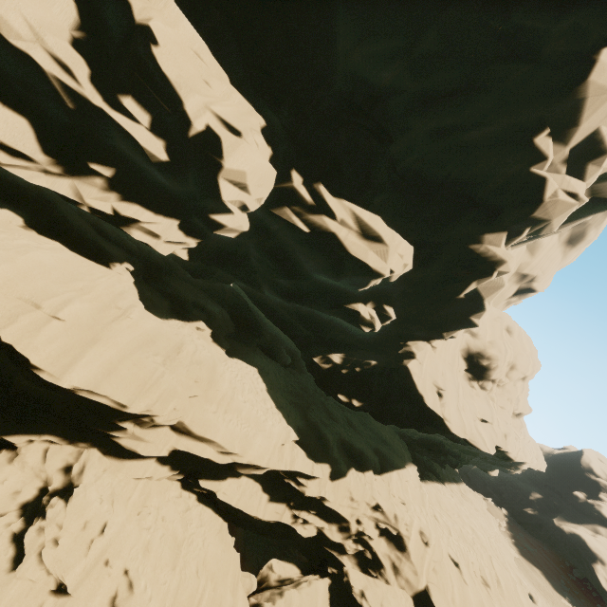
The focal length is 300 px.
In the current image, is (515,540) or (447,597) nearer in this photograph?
(447,597)

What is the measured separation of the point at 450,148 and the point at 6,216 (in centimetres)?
1747

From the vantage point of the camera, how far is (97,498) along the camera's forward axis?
9758mm

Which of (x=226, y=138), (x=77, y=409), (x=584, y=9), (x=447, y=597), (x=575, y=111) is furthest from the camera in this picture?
(x=447, y=597)

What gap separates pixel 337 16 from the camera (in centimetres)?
1260

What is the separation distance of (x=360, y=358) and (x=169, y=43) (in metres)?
16.8

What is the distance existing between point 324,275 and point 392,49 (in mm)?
9921

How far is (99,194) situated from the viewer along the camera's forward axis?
9812 millimetres

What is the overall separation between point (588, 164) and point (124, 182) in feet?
64.9

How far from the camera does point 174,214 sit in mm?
11578

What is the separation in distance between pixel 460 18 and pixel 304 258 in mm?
11001

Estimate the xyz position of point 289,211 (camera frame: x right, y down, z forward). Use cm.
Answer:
(-60, -397, 1316)

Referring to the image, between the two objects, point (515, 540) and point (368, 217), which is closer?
point (368, 217)

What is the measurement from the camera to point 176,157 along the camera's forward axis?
9.77 m

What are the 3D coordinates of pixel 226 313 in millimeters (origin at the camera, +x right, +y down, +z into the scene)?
(-4915, 633, 19297)

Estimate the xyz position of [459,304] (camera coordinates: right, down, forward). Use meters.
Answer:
(9.32, 0.08, 18.12)

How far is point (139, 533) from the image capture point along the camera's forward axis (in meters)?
9.92

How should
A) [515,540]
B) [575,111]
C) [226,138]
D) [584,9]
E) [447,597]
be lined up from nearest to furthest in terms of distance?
1. [226,138]
2. [584,9]
3. [575,111]
4. [447,597]
5. [515,540]

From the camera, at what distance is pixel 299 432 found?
16875mm

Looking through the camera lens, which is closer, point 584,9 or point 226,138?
point 226,138

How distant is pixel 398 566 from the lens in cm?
1599

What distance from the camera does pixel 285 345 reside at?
29.7 metres

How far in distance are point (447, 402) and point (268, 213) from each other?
45.5ft
